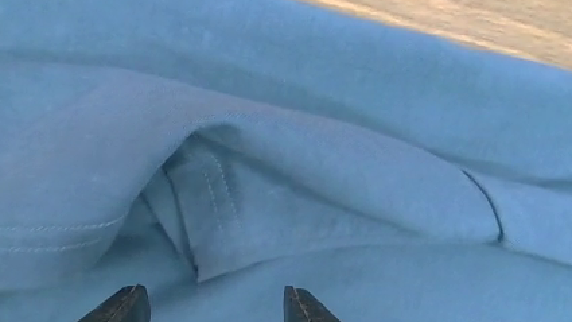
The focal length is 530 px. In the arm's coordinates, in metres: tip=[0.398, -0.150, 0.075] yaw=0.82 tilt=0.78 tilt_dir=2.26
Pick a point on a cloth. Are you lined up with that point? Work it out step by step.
Cloth: at (67, 115)
Spot straight below the gripper: (202, 266)
Gap right in the picture ≈ -0.046 m
Gap up in the picture ≈ 0.055 m
Picture right, in the arm's axes = (cos(yaw), sin(yaw)) = (cos(0.82), sin(0.82)) = (0.682, 0.731)
Picture up, in the arm's axes = (-sin(yaw), cos(yaw)) = (-0.731, 0.682)
Move = gap right · picture right + gap up · picture up = -0.046 · (0.682, 0.731) + 0.055 · (-0.731, 0.682) = (-0.072, 0.004) m
New position = tip + move = (0.398, -0.150) + (-0.072, 0.004) = (0.326, -0.146) m
Distance to move = √((-0.072)² + 0.004²) = 0.072 m
Lined up (within 0.02 m)? 0.072 ≥ 0.02, so no
